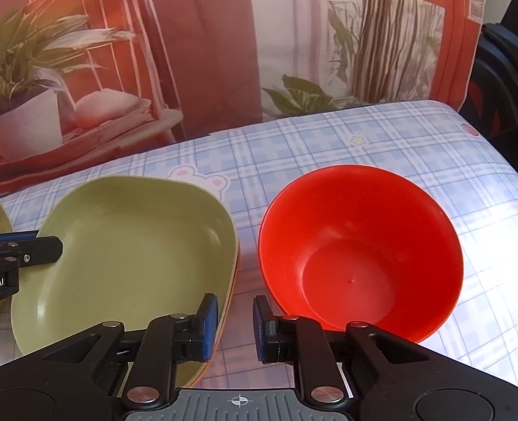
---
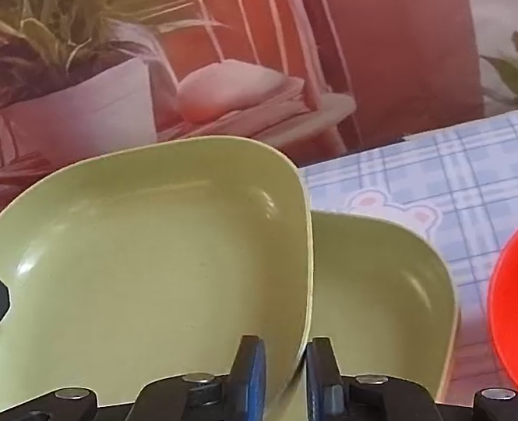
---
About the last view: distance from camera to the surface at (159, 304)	19.3 cm
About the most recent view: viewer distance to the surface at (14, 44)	43.7 cm
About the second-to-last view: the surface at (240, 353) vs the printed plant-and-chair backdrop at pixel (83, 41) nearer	The surface at (240, 353)
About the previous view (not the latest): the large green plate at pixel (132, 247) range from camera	18.9 cm
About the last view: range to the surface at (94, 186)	22.8 cm
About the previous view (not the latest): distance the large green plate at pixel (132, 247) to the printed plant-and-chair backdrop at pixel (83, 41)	26.9 cm
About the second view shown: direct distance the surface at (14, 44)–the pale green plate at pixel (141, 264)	32.1 cm
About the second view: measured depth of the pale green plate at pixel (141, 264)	20.6 cm
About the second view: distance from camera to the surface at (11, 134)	50.5 cm
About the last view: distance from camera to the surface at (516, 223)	29.3 cm
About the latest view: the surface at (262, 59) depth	46.5 cm
